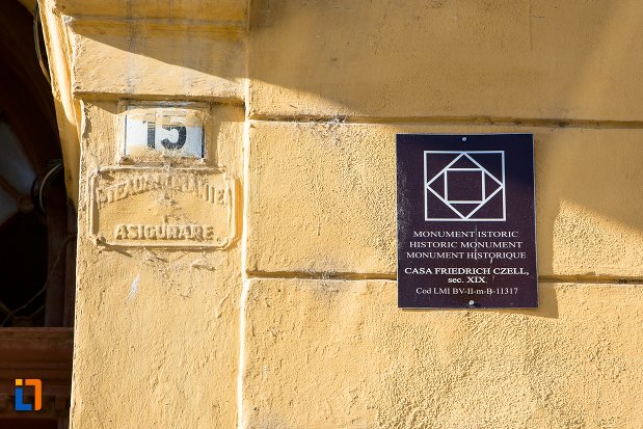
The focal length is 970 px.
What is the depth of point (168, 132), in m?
3.475
